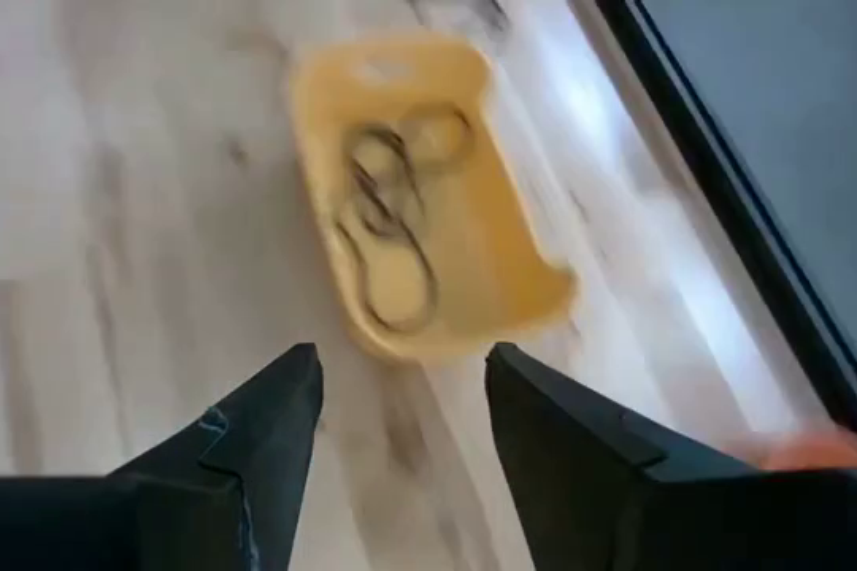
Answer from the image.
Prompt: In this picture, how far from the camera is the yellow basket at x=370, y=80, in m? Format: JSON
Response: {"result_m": 0.265}

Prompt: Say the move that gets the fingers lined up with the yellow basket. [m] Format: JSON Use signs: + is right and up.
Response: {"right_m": -0.007, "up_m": 0.059}

